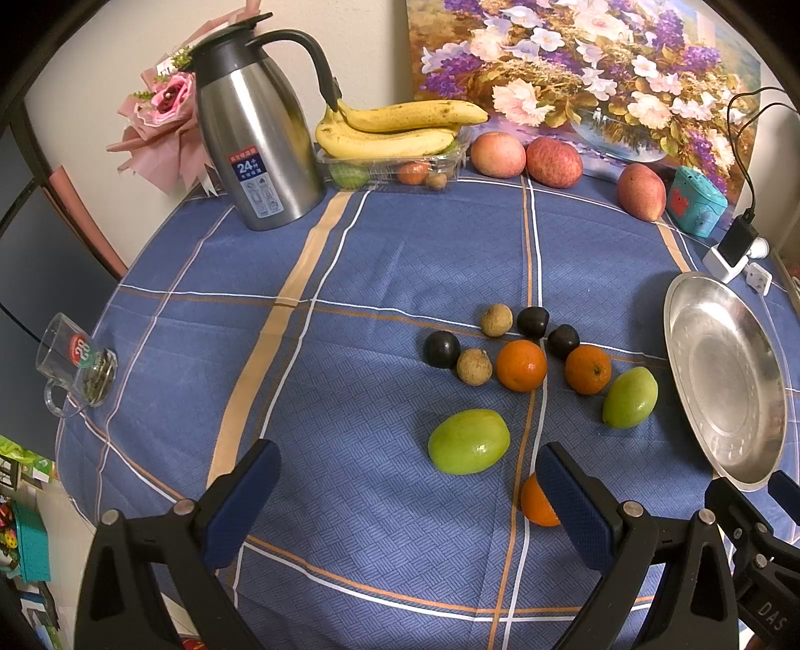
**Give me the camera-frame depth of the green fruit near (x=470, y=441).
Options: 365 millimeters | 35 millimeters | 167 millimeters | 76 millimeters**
167 millimeters

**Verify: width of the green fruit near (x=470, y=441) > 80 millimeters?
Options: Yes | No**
No

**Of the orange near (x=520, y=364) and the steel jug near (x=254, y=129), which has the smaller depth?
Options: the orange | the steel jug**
the orange

